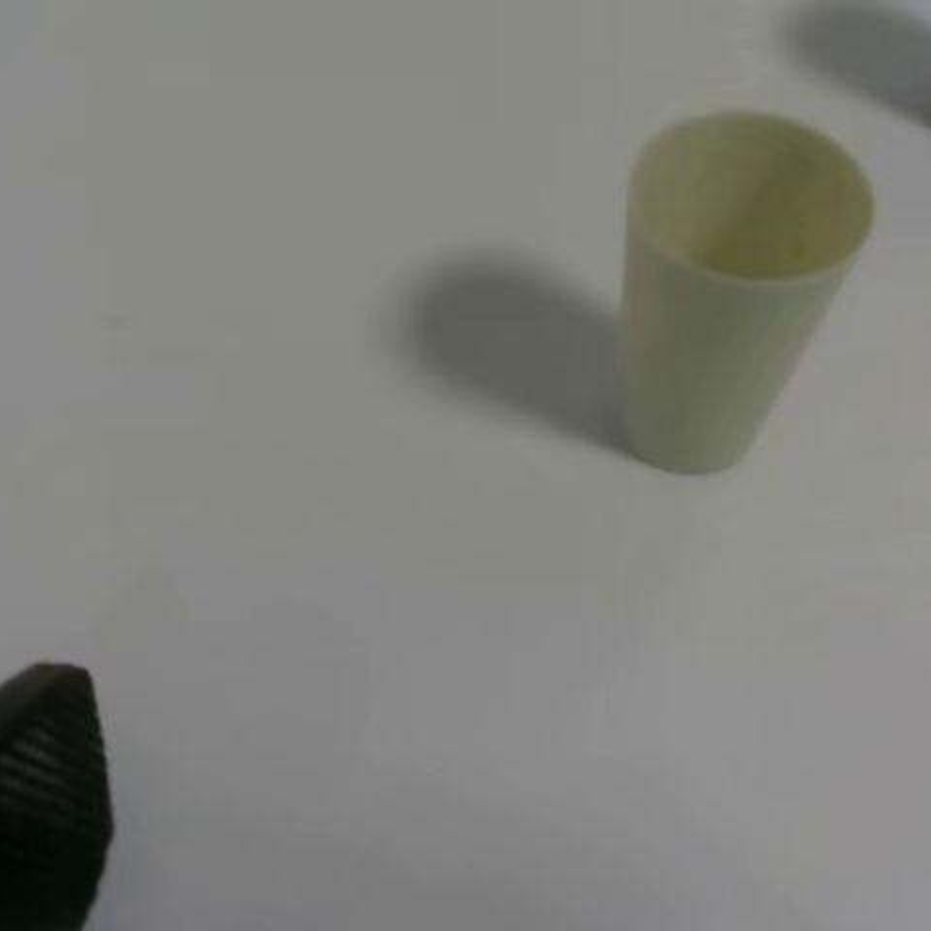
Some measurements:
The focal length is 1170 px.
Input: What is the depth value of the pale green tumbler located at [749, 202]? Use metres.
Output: Approximately 0.338 metres
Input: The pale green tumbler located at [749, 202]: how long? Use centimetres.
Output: Approximately 10.7 centimetres
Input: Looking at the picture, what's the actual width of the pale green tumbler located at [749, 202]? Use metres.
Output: Approximately 0.054 metres
